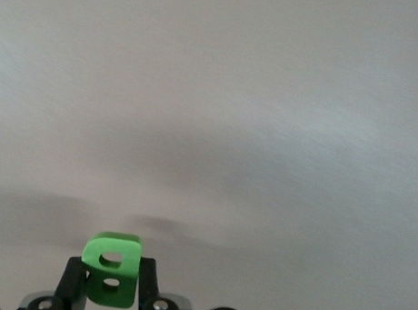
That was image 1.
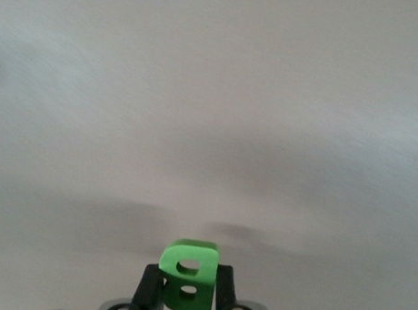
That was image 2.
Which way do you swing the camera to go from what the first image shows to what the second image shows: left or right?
left
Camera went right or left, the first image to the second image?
left
